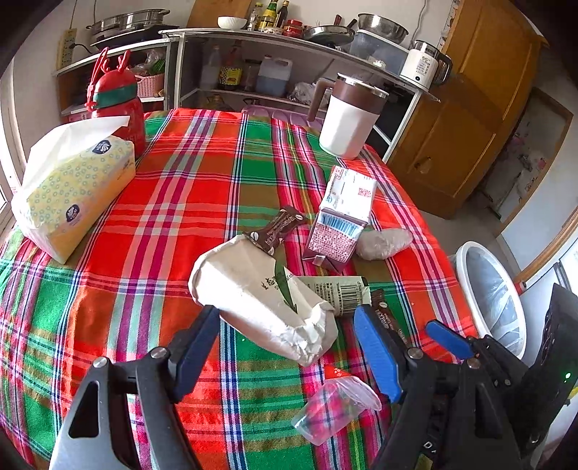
<question>What's farther from the viewpoint: the spot at pixel (116, 291) or the spot at pixel (377, 143)?</question>
<answer>spot at pixel (377, 143)</answer>
<question>What's farther from the viewpoint: the spot at pixel (463, 272) or the spot at pixel (112, 136)?</question>
<answer>spot at pixel (463, 272)</answer>
<question>What's farther from the viewpoint: the spot at pixel (340, 398) or the spot at pixel (412, 108)?</question>
<answer>spot at pixel (412, 108)</answer>
<question>What's the z-distance of the spot at pixel (172, 112) from the camera? Give it in inches. No need to be exact. Just the number.</question>
<answer>12</answer>
<question>What is the Euclidean distance between the spot at pixel (172, 112) and the spot at pixel (412, 108)? Give it in inches. No need to be exact. Just the number.</question>
<answer>38</answer>
